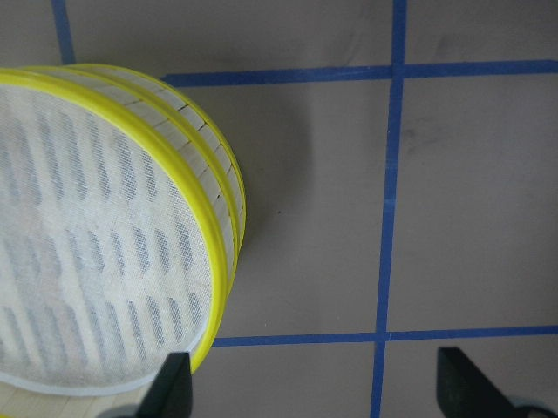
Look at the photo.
- Measure point (227, 65) to point (171, 254), straight line.
Options: 21.5 cm | 9.6 cm | 14.4 cm
- 14.4 cm
- Distance from camera to point (227, 65): does it exceed 40 cm?
Options: Yes | No
- No
- Which is the far one, point (516, 232) or point (171, 254)?
Options: point (171, 254) | point (516, 232)
- point (516, 232)
- the depth at point (447, 16)?
Options: 28.7 cm | 15.3 cm
- 28.7 cm
- Find the depth of point (132, 348).
Options: 11.1 cm | 17.5 cm | 7.0 cm | 27.6 cm
- 27.6 cm
- At what distance from the camera does point (377, 293) appear?
Options: 20.9 cm | 12.1 cm | 36.3 cm | 6.9 cm
- 36.3 cm
- Point (232, 333) — depth?
Options: 19.7 cm | 37.6 cm | 5.4 cm | 10.3 cm
- 37.6 cm
